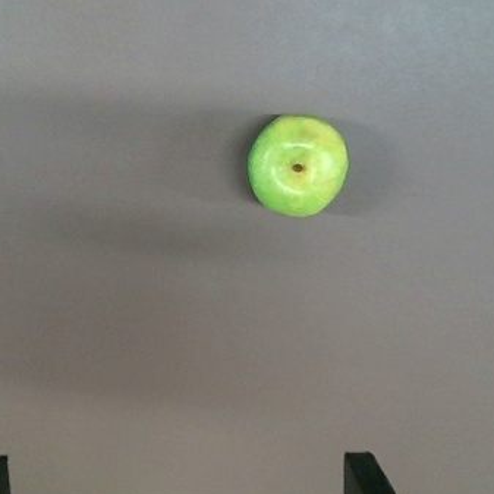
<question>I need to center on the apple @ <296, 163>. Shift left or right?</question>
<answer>right</answer>
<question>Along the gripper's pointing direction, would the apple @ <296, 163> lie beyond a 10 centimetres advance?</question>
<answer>yes</answer>
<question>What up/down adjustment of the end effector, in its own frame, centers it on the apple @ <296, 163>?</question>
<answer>9.9 centimetres up</answer>
